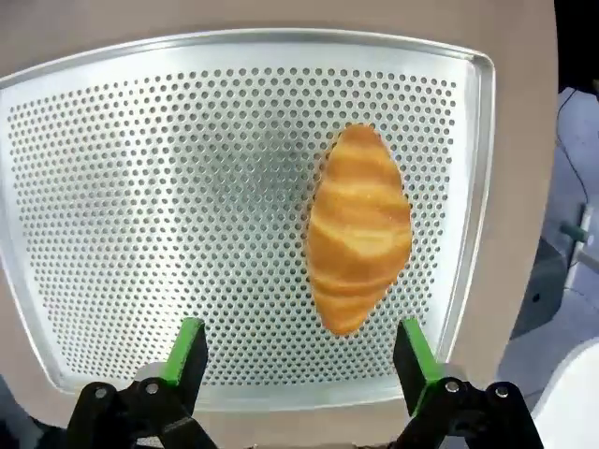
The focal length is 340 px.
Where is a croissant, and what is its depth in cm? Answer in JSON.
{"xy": [357, 229], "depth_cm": 19.1}
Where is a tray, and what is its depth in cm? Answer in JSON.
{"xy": [141, 186], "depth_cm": 21.8}
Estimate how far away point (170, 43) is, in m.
0.18
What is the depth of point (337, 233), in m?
0.19
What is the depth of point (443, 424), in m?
0.07
